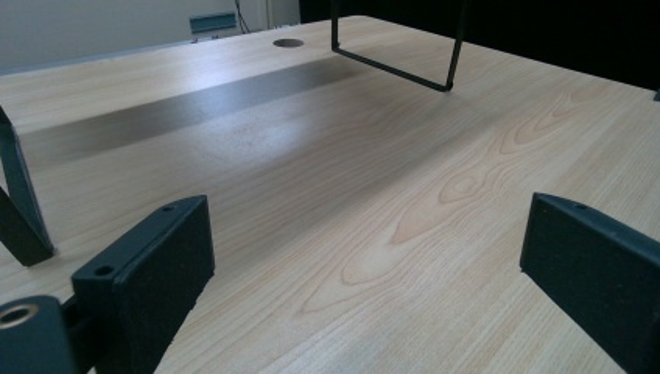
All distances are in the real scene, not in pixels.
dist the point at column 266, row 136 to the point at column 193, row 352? 0.189 meters
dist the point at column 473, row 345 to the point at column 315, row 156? 0.170 meters
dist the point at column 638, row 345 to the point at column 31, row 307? 0.107 meters
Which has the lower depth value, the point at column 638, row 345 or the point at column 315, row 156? the point at column 638, row 345
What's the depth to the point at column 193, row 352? 0.141 meters
